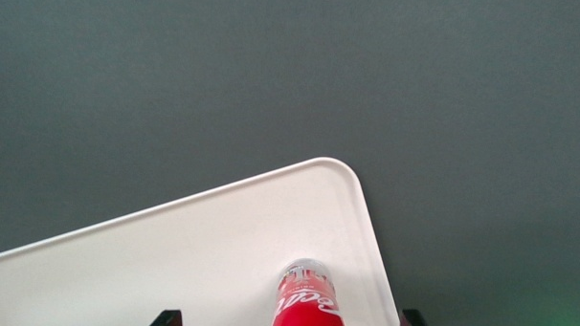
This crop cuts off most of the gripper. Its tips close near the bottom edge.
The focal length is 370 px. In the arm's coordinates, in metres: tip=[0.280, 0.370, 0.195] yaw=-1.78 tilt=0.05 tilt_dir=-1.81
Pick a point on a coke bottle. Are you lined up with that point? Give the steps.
Coke bottle: at (308, 321)
Where the gripper would land: (289, 220)
Gap right in the picture ≈ 0.011 m
Gap up in the picture ≈ -0.026 m
Picture right, in the arm's axes = (cos(yaw), sin(yaw)) = (cos(-1.78), sin(-1.78)) = (-0.208, -0.978)
Picture up, in the arm's axes = (-sin(yaw), cos(yaw)) = (0.978, -0.208)
Move = gap right × picture right + gap up × picture up = 0.011 × (-0.208, -0.978) + (-0.026) × (0.978, -0.208) = (-0.028, -0.005) m
Goal = tip + move = (0.280, 0.370) + (-0.028, -0.005) = (0.252, 0.365) m
Length of the move = √((-0.028)² + (-0.005)²) = 0.028 m
Lined up (within 0.02 m)? 0.028 ≥ 0.02, so no
